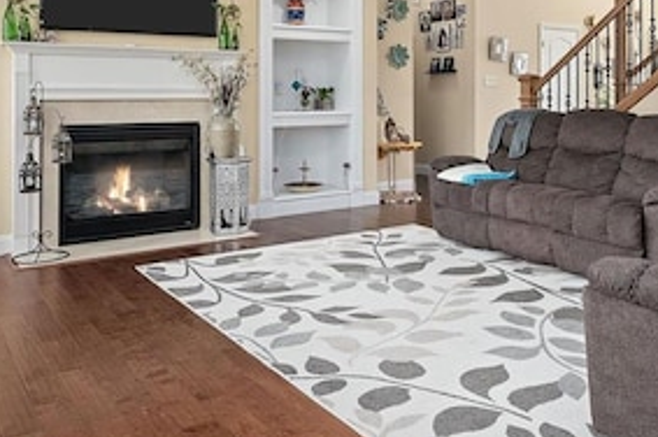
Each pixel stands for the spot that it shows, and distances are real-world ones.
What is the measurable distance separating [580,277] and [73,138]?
373 centimetres

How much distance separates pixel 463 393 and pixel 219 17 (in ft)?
13.3

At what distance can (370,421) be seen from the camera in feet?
8.19

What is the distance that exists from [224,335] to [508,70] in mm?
6463

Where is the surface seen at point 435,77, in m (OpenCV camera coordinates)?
(1.47, -1.94, 8.91)

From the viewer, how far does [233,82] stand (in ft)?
18.3

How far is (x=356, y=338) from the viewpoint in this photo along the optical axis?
10.7ft

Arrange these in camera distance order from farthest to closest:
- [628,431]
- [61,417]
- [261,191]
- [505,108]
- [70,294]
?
[505,108]
[261,191]
[70,294]
[61,417]
[628,431]

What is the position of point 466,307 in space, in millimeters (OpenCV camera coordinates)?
(735, 453, 3638)

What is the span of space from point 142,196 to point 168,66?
1.08 m

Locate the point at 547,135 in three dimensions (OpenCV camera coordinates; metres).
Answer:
(1.66, -0.63, 4.95)

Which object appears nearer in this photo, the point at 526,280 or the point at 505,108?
the point at 526,280

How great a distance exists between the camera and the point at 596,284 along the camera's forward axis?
2140 mm

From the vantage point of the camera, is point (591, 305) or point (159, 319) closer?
point (591, 305)

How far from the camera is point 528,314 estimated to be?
138 inches

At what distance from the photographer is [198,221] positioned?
5.69 meters

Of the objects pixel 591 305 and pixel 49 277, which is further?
pixel 49 277

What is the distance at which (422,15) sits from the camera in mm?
9018

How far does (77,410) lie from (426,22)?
751 cm

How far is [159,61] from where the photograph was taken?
534 cm

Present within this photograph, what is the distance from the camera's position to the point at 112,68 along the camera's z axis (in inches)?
203

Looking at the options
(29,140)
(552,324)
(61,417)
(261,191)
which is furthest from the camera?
(261,191)

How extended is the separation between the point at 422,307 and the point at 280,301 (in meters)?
0.78
